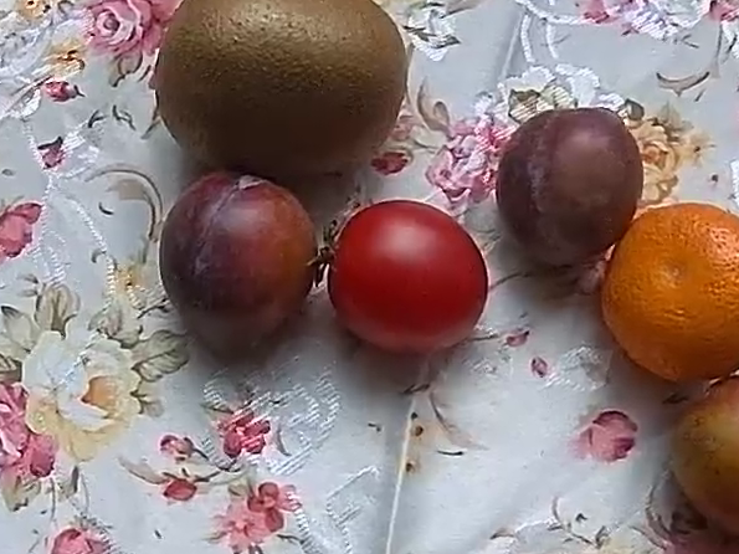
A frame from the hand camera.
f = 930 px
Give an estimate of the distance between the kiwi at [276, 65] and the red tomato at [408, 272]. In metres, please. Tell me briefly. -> About 0.051 m apart.
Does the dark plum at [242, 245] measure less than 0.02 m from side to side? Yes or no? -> no
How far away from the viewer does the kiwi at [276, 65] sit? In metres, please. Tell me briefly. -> The depth is 0.180 m.
